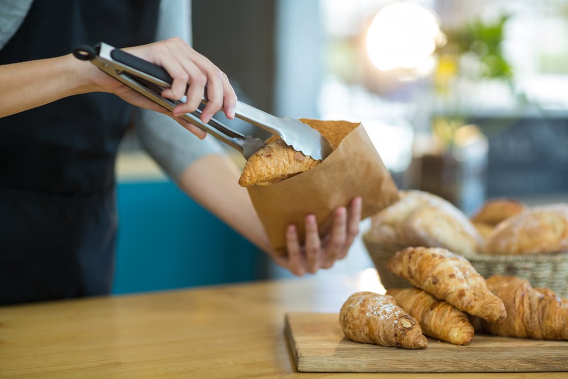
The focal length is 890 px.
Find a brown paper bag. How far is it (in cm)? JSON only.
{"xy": [326, 190], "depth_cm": 97.2}
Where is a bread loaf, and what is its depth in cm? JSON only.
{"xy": [425, 224], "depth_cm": 107.7}
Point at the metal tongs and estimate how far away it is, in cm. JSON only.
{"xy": [161, 80], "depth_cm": 79.6}
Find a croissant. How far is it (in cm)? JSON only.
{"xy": [448, 280], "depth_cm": 88.9}
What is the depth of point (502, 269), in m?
1.015
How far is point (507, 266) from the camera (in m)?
1.015
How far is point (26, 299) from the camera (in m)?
1.135
